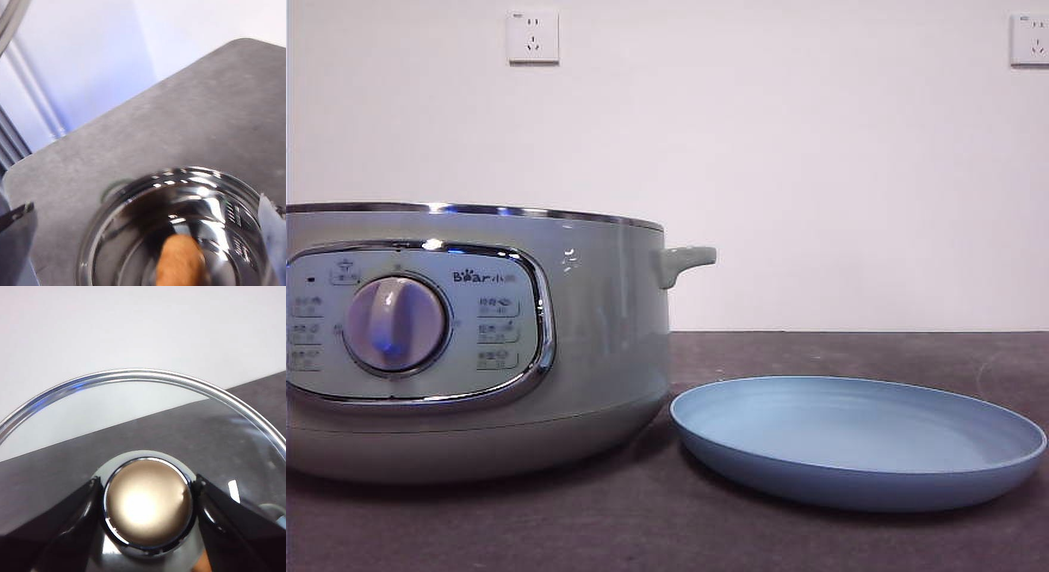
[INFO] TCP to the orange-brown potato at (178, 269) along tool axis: 19.7 cm.
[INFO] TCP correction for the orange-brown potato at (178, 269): 3.3 cm to the right, 20.3 cm down.
